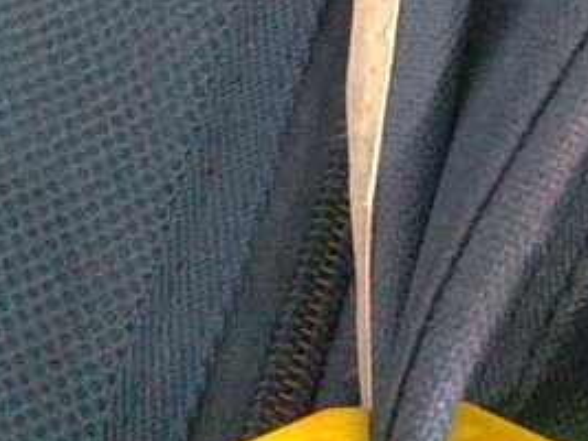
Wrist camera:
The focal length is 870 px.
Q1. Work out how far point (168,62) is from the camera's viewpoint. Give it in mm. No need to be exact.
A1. 113 mm

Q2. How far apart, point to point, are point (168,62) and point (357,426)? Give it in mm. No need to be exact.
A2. 53 mm

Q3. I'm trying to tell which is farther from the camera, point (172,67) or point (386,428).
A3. point (172,67)

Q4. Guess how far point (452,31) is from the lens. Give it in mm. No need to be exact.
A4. 86 mm

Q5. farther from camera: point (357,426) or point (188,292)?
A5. point (188,292)

